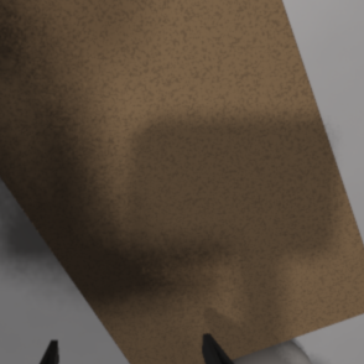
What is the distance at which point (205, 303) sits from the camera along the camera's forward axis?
22.3 cm

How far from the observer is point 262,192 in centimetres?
20.2

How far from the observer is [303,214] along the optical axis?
0.684 feet

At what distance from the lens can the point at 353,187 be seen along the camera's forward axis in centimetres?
24.5

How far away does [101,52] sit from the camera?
0.555ft
